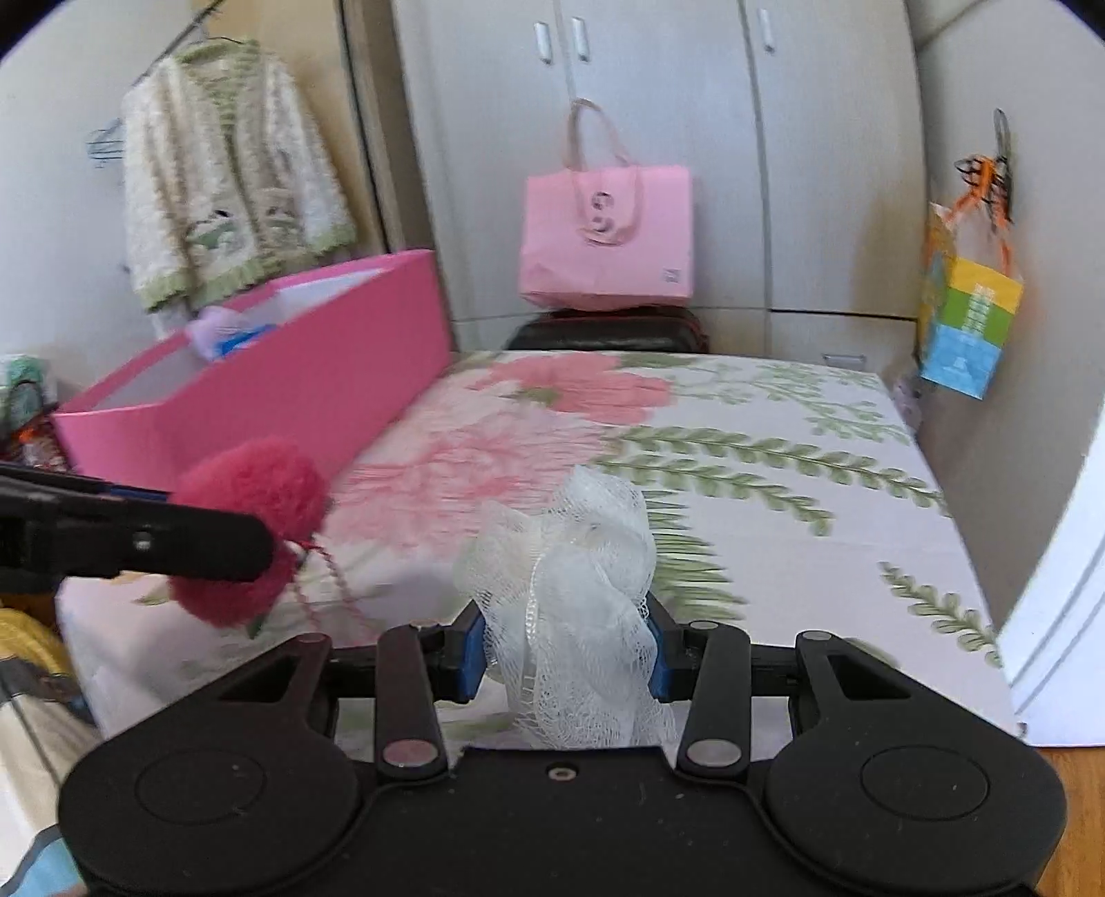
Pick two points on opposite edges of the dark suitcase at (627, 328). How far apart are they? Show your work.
True span ≈ 33.3 cm
Opposite edges: (523, 326), (703, 330)
Span in pixels = √((703 − 523)² + (330 − 326)²) = 180 px
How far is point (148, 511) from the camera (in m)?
0.10
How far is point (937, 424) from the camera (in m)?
0.79
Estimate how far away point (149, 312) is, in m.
0.76
